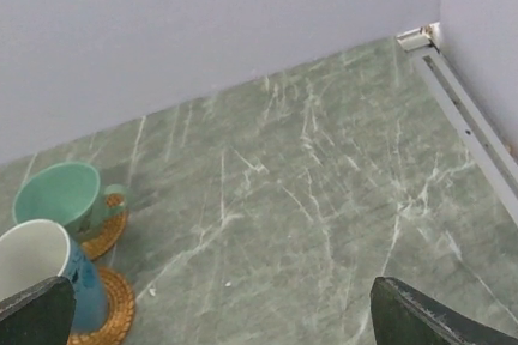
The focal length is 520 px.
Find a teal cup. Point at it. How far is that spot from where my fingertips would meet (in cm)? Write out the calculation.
Where the fingertips would meet: at (220, 288), depth ≈ 14.9 cm
Teal cup: at (64, 195), depth ≈ 55.3 cm
Forward = object depth - fingertip depth = 55.3 - 14.9 = 40.4 cm
Right of the fingertips ≈ -18.2 cm
Down from the fingertips ≈ -4.7 cm
Total distance = sqrt(forward^2 + right^2 + down^2) = sqrt(40.4^2 + (-18.2)^2 + (-4.7)^2) = 44.6 cm
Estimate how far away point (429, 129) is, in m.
0.543
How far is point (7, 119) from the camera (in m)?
0.635
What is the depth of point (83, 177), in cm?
54.2
